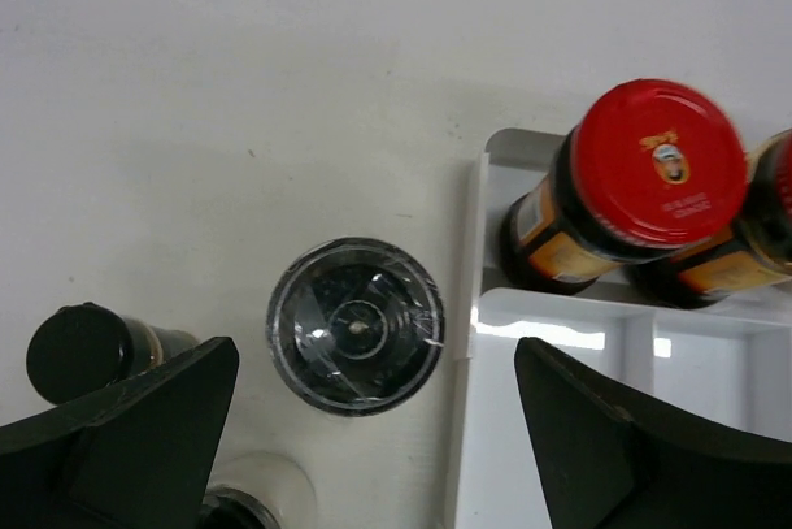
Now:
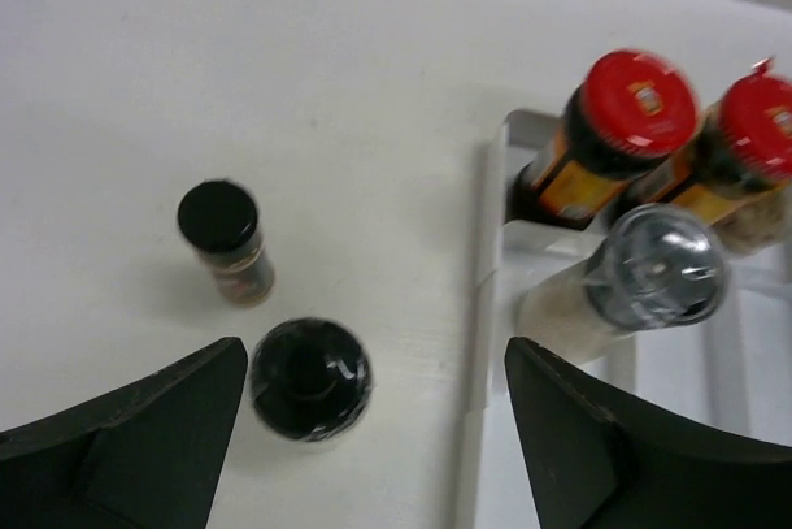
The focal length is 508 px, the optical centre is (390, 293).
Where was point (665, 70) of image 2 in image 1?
[697, 109]
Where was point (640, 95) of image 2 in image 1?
[658, 155]
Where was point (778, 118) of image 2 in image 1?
out of view
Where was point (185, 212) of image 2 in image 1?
[40, 353]
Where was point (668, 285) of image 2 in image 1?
hidden
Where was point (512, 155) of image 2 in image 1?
[501, 181]
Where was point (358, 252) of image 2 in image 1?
hidden
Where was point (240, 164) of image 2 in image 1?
[166, 213]
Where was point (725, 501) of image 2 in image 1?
on the gripper
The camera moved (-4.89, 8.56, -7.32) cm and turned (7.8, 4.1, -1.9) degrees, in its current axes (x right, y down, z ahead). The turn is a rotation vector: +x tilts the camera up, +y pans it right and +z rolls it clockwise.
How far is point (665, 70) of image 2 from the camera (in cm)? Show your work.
Match in image 1: (697, 109)
Lens distortion: small
Without the rotation = (697, 109) rotated by (-7.8, -4.1, 1.9) degrees = (644, 198)
Disparity in y = 198 - 70 = 128 px
Pixels from centre = 198 - 293 = -95 px
Depth = (focal length * move down - pixels from centre * move ahead) / disparity = (508 * 8.56 - (-95) * (-7.32)) / 128 = (4348.48 - 695.4) / 128 = 3653.08 / 128 = 28.5 cm
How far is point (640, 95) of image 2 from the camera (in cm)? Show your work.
Match in image 1: (658, 155)
Lens distortion: small
Without the rotation = (658, 155) rotated by (-7.8, -4.1, 1.9) degrees = (610, 238)
Disparity in y = 238 - 95 = 143 px
Pixels from centre = 238 - 293 = -55 px
Depth = (focal length * move down - pixels from centre * move ahead) / disparity = (508 * 8.56 - (-55) * (-7.32)) / 143 = (4348.48 - 402.6) / 143 = 3945.88 / 143 = 27.6 cm
